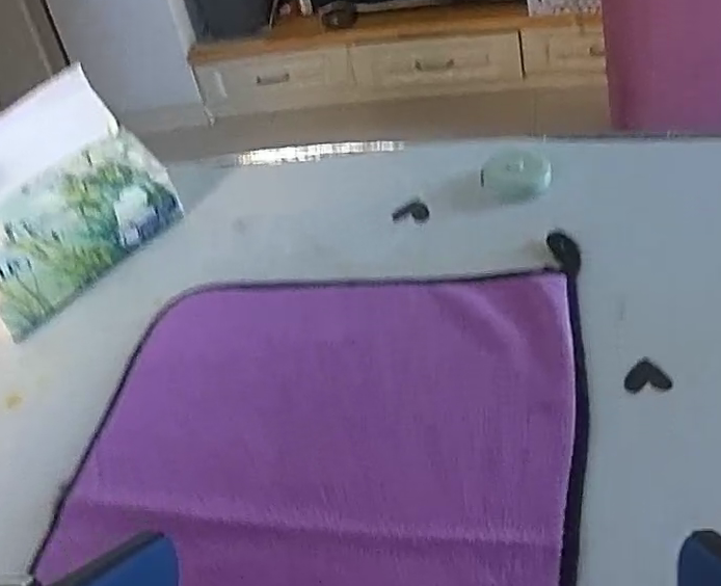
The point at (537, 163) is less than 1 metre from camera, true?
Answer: Yes.
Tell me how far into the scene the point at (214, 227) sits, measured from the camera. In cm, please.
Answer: Estimated at 60.7 centimetres.
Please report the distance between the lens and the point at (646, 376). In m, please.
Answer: The depth is 0.407 metres.
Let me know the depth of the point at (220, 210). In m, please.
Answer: I'd estimate 0.622 metres.
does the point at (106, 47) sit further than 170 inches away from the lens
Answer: No.
